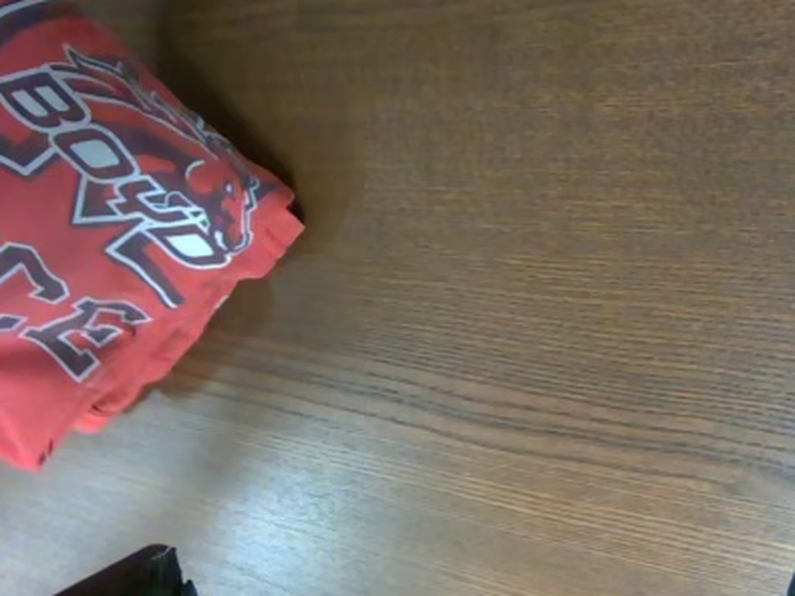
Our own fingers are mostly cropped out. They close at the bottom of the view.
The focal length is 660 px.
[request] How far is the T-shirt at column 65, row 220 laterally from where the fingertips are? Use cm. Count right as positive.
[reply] -16.0
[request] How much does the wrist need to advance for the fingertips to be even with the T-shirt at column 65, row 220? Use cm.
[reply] 16.8
